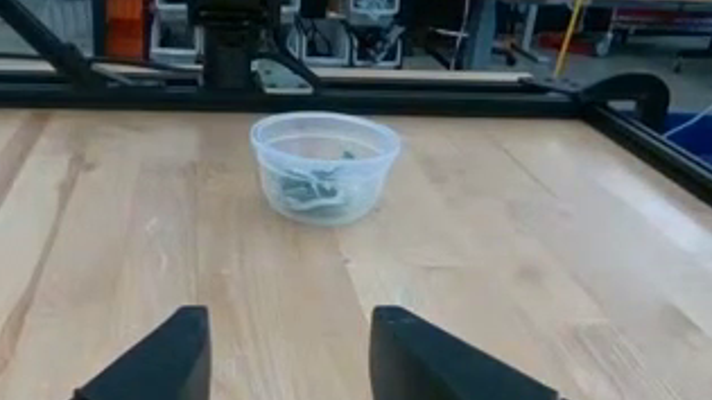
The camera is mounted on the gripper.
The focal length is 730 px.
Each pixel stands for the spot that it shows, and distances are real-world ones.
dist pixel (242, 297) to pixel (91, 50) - 227.2 cm
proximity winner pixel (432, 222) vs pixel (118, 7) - pixel (432, 222)
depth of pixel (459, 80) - 83.8 cm
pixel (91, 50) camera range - 243.9 cm
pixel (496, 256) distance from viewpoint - 49.8 cm
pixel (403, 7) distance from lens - 229.7 cm
